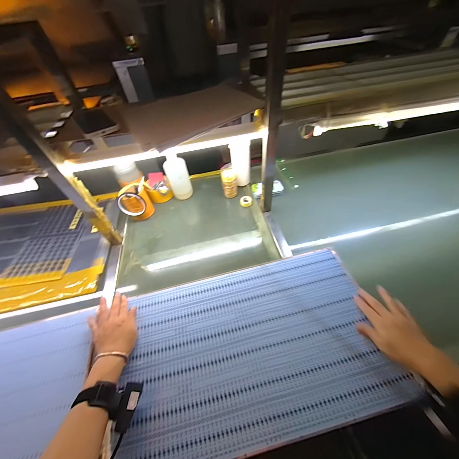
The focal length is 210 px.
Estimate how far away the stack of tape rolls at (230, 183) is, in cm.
76.3
